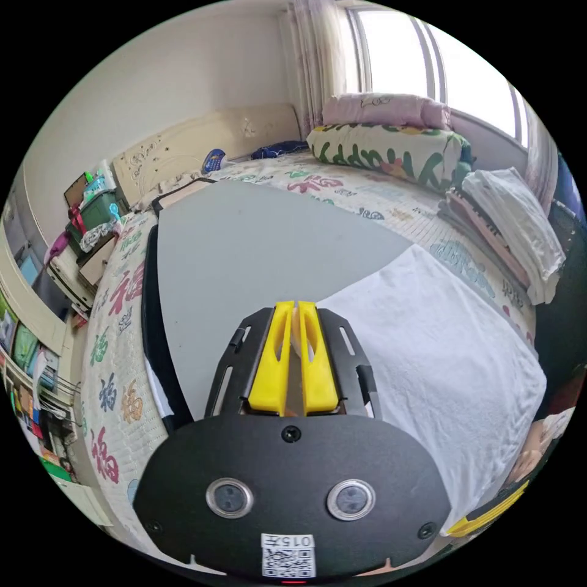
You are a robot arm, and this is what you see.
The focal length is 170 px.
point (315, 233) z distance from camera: 35.4 centimetres
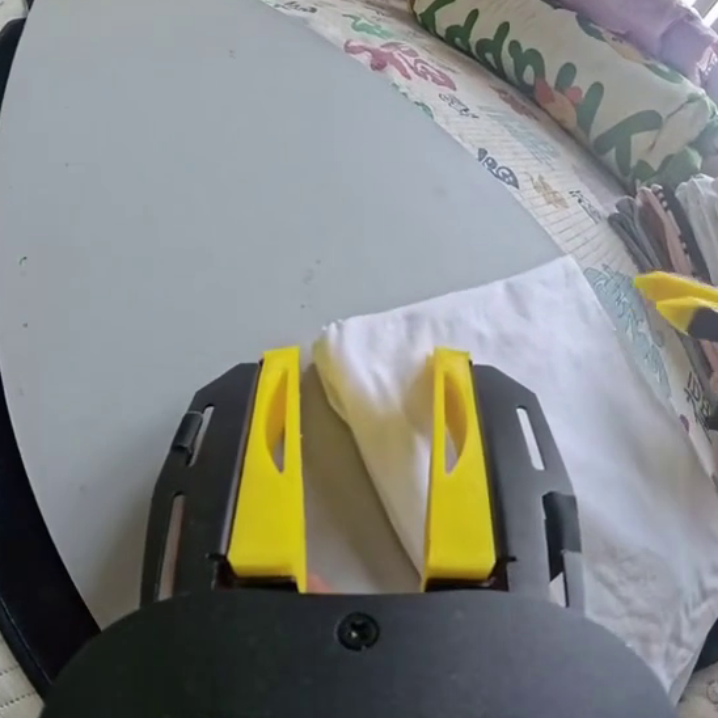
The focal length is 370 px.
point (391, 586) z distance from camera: 16.1 centimetres
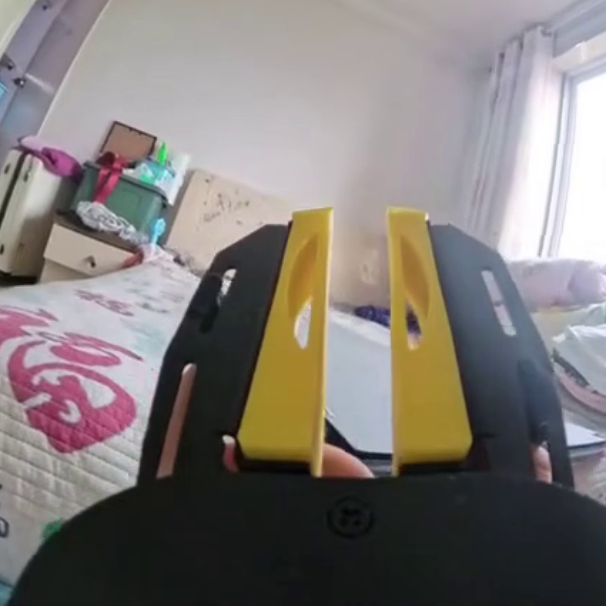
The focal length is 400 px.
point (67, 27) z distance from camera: 222.6 centimetres
